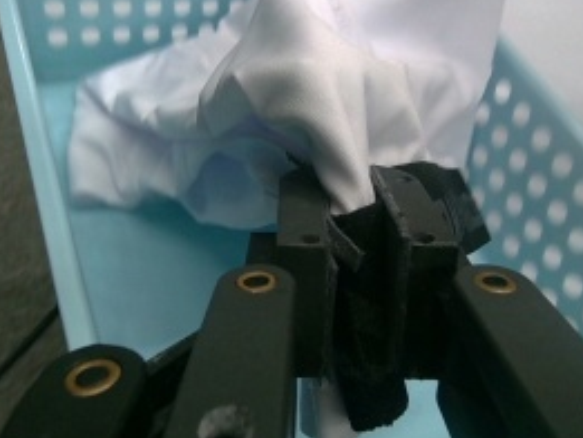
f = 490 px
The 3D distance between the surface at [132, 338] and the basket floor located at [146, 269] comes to 3.0 centimeters.
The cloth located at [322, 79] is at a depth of 9.8 centimeters.
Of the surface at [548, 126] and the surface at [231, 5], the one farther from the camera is the surface at [231, 5].
